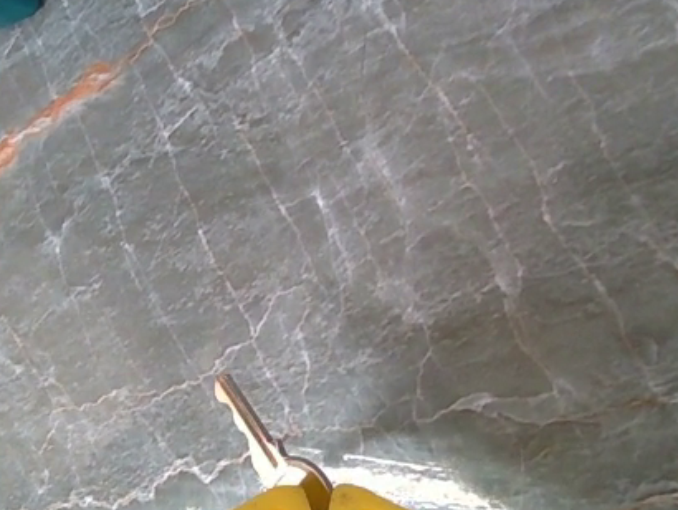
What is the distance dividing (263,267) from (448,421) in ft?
0.146

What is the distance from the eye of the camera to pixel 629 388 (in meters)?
0.100

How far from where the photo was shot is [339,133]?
0.377 feet

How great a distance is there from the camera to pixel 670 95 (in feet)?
0.307

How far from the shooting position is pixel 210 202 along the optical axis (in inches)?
5.02

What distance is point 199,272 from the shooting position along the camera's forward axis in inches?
5.14

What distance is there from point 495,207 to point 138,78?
0.077 meters

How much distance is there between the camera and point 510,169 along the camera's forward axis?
0.104 meters

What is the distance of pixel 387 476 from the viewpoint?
0.118 m

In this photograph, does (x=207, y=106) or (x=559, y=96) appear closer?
(x=559, y=96)

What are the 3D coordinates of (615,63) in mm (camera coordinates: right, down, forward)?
(41, -28, 96)

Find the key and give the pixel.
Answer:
[257, 437]

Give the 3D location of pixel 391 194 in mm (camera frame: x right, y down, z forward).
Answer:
(9, -10, 112)

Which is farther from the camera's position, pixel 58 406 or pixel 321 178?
pixel 58 406

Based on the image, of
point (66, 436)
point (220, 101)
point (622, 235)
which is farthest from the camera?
point (66, 436)

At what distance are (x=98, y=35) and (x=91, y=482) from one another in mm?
101

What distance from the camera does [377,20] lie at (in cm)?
11.0

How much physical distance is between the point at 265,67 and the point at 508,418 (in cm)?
7.5
